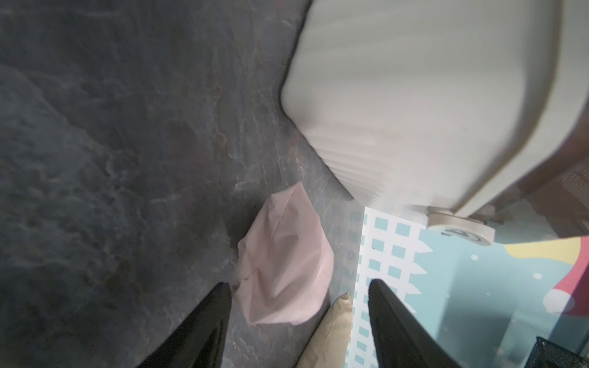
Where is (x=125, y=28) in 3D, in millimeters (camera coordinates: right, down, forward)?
(-58, -47, 69)

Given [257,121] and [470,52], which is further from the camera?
[257,121]

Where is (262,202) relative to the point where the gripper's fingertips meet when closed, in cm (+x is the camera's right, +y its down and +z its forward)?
(-2.5, -3.5, 5.4)

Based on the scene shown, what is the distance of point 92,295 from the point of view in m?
0.074

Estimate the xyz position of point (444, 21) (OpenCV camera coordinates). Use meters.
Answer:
(0.065, -0.065, 0.091)

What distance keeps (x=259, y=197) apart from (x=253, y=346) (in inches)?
4.81

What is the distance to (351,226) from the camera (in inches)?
15.66

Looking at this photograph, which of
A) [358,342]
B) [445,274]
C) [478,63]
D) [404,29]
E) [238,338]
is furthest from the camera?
[358,342]

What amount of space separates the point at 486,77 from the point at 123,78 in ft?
0.431

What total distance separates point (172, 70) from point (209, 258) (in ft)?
0.295

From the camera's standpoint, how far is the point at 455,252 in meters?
0.457

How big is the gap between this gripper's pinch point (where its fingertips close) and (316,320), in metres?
0.262

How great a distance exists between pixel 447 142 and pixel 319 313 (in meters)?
0.306

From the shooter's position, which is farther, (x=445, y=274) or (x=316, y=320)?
(x=445, y=274)

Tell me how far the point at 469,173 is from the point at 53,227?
178 mm

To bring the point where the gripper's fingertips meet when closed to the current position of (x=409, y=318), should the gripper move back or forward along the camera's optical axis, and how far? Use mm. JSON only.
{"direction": "back", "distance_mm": 28}

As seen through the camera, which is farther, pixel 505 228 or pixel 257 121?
pixel 505 228

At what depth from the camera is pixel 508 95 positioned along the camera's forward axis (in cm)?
7.4

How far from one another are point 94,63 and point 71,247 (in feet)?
0.183

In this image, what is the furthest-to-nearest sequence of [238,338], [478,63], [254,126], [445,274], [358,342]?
[358,342], [445,274], [238,338], [254,126], [478,63]

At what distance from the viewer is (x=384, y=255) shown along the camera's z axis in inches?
21.36

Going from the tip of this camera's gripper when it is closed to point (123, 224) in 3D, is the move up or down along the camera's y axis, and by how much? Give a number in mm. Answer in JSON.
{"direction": "up", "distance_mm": 34}

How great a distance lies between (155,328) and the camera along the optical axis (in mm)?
96

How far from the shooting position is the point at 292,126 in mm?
165

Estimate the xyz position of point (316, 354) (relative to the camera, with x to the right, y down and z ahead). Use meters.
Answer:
(0.026, 0.217, 0.270)

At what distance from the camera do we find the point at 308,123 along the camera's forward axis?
140 mm

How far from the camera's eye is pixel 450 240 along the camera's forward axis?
0.455 metres
